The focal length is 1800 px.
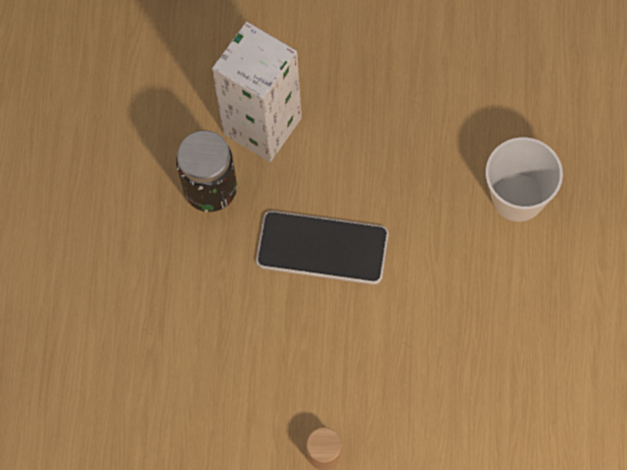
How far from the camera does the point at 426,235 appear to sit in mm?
2166

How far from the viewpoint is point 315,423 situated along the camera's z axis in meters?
2.093

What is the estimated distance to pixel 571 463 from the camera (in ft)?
6.798

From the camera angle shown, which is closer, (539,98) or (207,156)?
(207,156)

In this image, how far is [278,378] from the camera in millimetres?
2112

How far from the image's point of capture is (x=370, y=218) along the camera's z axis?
217.4 centimetres

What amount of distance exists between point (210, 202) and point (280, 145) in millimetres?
122

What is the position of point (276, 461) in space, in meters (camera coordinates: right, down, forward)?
(-0.042, 0.261, 2.080)

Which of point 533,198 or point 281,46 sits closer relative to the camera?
point 281,46

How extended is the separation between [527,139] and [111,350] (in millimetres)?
549

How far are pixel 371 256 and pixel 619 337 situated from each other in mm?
307

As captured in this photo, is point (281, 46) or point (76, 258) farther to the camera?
point (76, 258)

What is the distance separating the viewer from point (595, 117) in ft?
7.254

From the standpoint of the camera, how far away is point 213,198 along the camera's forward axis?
83.91 inches

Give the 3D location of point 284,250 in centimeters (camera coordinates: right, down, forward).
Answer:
(-3.5, 1.8, 215.5)

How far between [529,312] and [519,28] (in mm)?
370

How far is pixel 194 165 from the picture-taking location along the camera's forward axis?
81.86 inches

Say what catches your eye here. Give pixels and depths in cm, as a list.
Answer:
- jar [207, 170]: 207.7 cm
- cup [522, 177]: 218.3 cm
